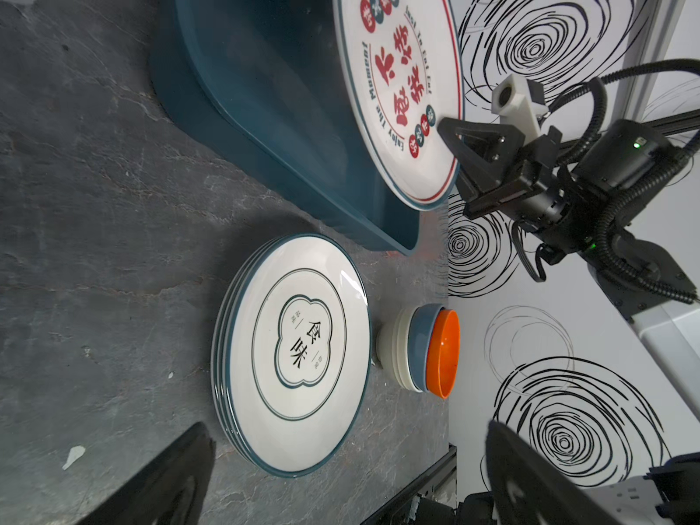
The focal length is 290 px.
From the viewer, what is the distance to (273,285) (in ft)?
0.868

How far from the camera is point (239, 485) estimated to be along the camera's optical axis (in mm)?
239

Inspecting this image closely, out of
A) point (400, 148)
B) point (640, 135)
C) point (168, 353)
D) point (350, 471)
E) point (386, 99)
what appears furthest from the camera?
point (350, 471)

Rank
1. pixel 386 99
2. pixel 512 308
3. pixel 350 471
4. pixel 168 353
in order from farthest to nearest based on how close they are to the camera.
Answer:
1. pixel 512 308
2. pixel 350 471
3. pixel 386 99
4. pixel 168 353

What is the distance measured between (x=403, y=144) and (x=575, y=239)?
0.223m

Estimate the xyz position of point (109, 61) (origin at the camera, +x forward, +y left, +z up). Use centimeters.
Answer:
(18.4, 15.0, 11.7)

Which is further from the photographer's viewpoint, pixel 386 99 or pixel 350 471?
pixel 350 471

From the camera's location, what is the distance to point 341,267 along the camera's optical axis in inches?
12.99

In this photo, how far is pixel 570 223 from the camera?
312mm

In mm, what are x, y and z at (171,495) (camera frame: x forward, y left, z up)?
(72, 44, -54)

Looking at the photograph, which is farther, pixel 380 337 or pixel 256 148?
pixel 380 337

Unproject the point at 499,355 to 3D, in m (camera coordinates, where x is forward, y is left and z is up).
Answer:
(0.749, -0.384, -0.223)

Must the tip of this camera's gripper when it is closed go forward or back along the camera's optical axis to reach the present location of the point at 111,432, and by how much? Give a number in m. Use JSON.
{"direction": "forward", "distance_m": 0.076}

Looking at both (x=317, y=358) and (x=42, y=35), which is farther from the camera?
(x=317, y=358)

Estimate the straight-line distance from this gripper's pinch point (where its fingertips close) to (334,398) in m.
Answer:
0.240

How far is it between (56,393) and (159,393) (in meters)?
0.052

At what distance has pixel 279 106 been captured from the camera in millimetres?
298

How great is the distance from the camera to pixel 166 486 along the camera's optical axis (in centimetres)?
7.0

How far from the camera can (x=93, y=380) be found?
16.5cm

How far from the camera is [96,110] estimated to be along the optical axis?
6.96 inches

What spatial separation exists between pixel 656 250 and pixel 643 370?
1.668 feet

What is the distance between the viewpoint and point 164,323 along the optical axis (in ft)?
0.653

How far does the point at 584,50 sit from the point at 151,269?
0.800 metres

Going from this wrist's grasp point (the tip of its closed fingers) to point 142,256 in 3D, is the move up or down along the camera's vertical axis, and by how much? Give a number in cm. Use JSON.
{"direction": "up", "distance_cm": 5.6}

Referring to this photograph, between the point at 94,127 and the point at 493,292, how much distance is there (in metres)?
0.842

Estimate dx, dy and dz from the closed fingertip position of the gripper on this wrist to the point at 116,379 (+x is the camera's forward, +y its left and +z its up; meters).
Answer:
(0.080, 0.139, -0.013)

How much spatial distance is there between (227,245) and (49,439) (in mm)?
147
